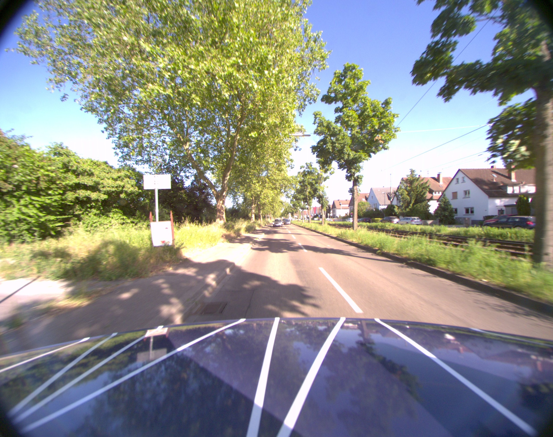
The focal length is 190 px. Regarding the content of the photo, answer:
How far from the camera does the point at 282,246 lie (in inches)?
455

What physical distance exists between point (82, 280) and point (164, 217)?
1264 centimetres

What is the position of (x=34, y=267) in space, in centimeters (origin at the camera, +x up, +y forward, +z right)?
(-115, 480, -602)

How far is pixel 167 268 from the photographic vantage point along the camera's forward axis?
6110mm

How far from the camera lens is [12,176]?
6538 mm

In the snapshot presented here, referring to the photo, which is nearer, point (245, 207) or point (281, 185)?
point (281, 185)

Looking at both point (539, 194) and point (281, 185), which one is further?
point (281, 185)

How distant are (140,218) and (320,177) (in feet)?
62.0

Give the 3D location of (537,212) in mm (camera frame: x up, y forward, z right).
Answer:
(170, 4061, 5432)

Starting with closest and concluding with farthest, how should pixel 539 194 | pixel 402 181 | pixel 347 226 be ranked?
pixel 539 194, pixel 347 226, pixel 402 181

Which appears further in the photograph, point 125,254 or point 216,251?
point 216,251

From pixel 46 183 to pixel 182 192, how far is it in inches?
422

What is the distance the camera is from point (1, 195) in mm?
6703

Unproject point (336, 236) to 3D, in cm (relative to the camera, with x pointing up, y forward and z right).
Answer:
(-119, 1511, 456)

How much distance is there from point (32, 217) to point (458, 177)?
48079mm

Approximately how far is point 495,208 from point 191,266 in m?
41.2

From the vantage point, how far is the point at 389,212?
42497 mm

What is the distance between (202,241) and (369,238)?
335 inches

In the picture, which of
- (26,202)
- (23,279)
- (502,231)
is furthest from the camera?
(502,231)

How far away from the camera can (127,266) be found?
4.67 meters

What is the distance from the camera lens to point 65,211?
931 centimetres

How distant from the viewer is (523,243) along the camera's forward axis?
34.1 ft

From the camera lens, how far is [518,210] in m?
20.8
